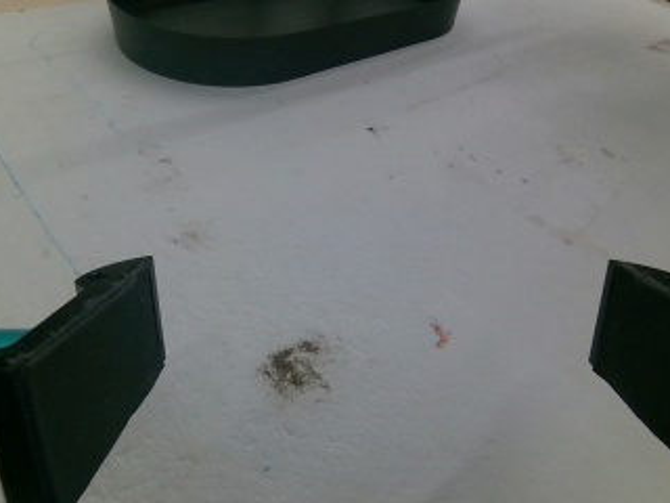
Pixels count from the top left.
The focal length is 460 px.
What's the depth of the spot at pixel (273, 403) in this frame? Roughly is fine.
Its depth is about 15 cm.
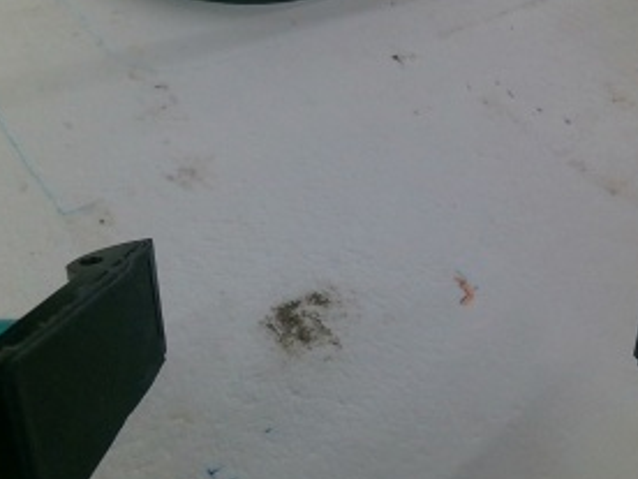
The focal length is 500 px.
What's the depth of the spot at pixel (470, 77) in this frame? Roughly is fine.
Its depth is about 25 cm.
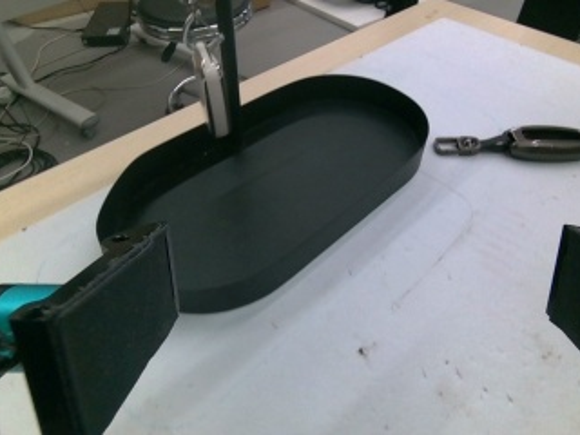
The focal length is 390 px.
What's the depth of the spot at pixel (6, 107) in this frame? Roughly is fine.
Its depth is about 158 cm.
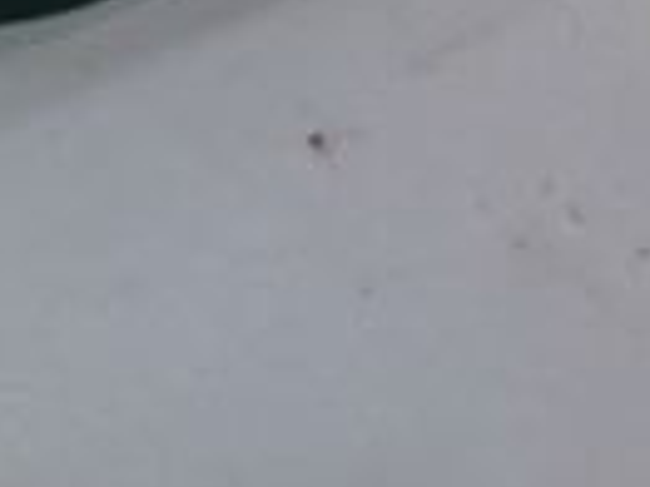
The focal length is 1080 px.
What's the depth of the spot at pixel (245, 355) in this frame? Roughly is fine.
Its depth is about 21 cm.
